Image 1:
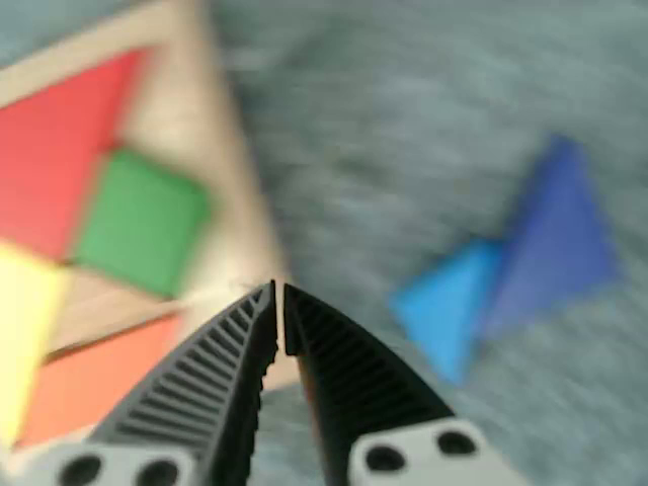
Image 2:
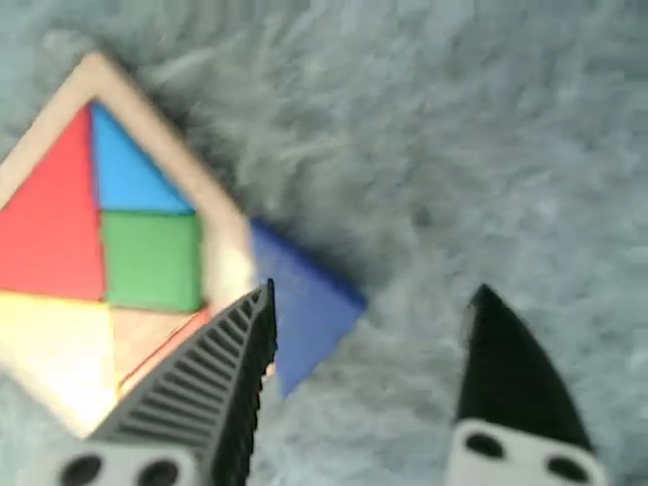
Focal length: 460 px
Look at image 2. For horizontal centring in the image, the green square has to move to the right.
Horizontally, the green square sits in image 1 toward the left.
